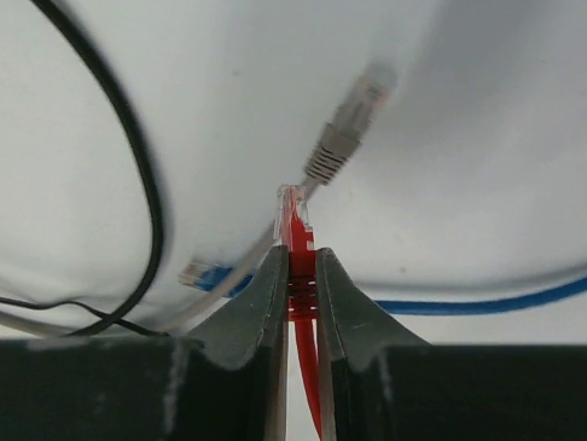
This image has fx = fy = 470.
1. Which is at a greater distance from the camera, the loose grey plug seen at (x=350, y=128) or the spot at (x=131, y=183)?
the spot at (x=131, y=183)
2. i need the depth for the spot at (x=98, y=236)
Use centimetres.
24.7 cm
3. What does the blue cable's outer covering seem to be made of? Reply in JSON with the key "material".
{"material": "plastic"}
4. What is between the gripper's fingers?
A red network cable's plug
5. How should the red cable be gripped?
Gently, by its plug
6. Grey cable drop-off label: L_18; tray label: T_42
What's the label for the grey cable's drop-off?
The grey cable's drop-off label is L_18.
